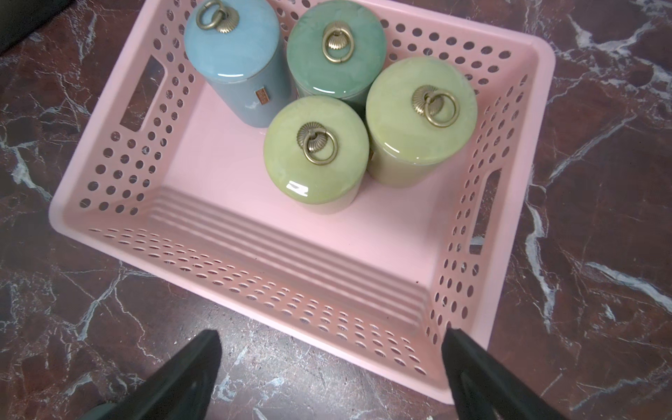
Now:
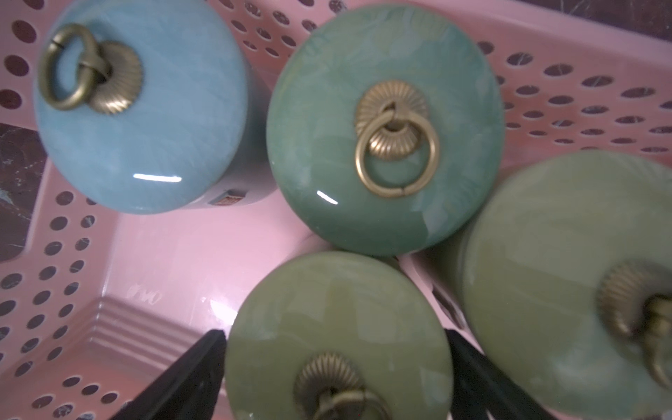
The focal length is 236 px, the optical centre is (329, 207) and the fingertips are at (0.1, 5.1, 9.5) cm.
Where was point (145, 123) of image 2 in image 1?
[237, 38]
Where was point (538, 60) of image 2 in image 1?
[408, 28]
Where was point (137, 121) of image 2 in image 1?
[234, 37]
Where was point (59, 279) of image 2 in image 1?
[149, 158]
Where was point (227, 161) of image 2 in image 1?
[268, 59]
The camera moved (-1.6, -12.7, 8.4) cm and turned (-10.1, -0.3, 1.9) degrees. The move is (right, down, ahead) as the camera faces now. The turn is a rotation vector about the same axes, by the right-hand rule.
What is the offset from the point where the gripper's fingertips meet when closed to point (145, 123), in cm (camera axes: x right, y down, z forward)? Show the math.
In image 1: (237, 38)
Lens distortion: small, but non-square pixels can throw off triangulation
Depth by eye ≈ 7.7 cm
Right of the camera ≈ -6.0 cm
Down from the camera ≈ -2.5 cm
From the fingertips = (right, down, depth) - fingertips = (-6.0, -2.5, 7.7) - (0.1, 5.1, 9.5) = (-6.1, -7.6, -1.8) cm
Would the fingertips close on that exact spot? no
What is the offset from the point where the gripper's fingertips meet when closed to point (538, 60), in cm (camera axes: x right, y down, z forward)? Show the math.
In image 1: (408, 28)
Lens distortion: small
Corrected for the turn = (408, 28) rotated by (10.1, 0.3, -1.9) degrees = (416, -52)
Disparity in x = 416 - 538 = -122 px
Pixels from centre = 416 - 329 = 87 px
Depth = (focal length * move right - pixels from centre * move ahead) / disparity = (236 * (-1.6) - 87 * 8.4) / (-122) = (-377.6 - 730.8) / (-122) = -1108.4 / (-122) = 9.1 cm
Right of the camera ≈ 8.1 cm
Down from the camera ≈ -5.3 cm
From the fingertips = (right, down, depth) - fingertips = (8.1, -5.3, 9.1) - (0.1, 5.1, 9.5) = (8.0, -10.4, -0.4) cm
Would the fingertips close on that exact spot? no
